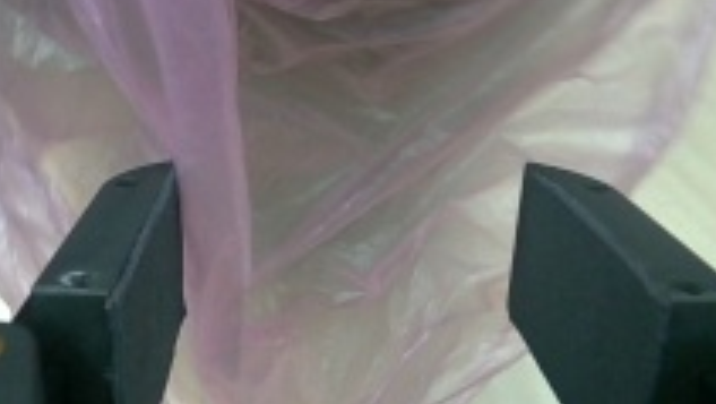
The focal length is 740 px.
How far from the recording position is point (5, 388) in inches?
2.31

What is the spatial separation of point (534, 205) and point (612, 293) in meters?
0.024

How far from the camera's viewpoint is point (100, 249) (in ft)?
0.259

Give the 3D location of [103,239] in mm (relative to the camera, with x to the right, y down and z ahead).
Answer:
(-29, 4, 81)

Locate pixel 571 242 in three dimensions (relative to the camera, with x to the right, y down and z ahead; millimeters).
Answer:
(26, 5, 93)

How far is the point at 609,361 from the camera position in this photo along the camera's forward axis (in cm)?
8.4

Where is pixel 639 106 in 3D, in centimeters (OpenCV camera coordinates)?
(11.1, -3.8, 30.7)

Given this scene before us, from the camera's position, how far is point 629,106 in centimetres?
30.5

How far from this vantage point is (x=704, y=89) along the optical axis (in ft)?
1.051

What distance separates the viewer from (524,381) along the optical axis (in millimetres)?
256

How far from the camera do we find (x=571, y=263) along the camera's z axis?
3.65 inches

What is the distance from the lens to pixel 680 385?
77 mm

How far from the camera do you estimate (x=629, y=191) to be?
0.294 metres

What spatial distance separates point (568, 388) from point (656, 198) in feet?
0.721
